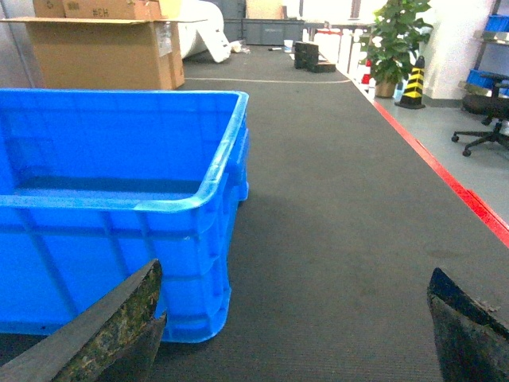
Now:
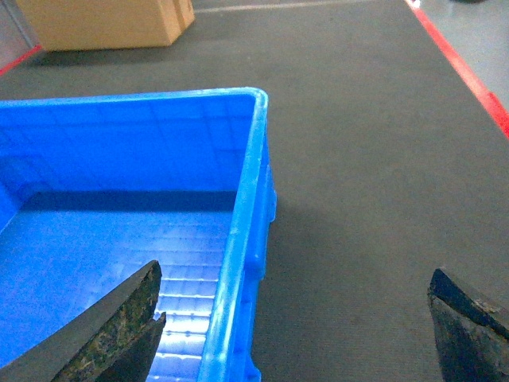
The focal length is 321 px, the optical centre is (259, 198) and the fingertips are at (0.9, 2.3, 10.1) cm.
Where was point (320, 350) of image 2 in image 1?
[281, 278]
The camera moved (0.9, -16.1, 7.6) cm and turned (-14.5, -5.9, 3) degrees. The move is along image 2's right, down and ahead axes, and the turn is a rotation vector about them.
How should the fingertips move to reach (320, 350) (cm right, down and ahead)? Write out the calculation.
Match in image 1: (281, 278)
Lens distortion: small
Corrected for the turn = (281, 278) rotated by (14.5, 5.9, -3) degrees = (316, 194)
Shift in y = 194 - 350 = -156 px
Pixels from centre = 194 - 198 = -4 px
Depth = (focal length · move down - pixels from centre · move ahead) / shift = (321 · (-16.1) - (-4) · 7.6) / (-156) = (-5168.1 - (-30.4)) / (-156) = -5137.7 / (-156) = 32.9 cm
Right of the camera = (x - centre x) · depth / focal length = (320 - 259) · 32.9 / 321 = 6.3 cm
Down from the camera = (y - centre y) · depth / focal length = (350 - 198) · 32.9 / 321 = 15.6 cm
From the fingertips = (right, down, depth) - fingertips = (6.3, 15.6, 32.9) - (0.9, 2.3, 10.1) = (5.4, 13.3, 22.8) cm
Would the fingertips close on that exact spot? no
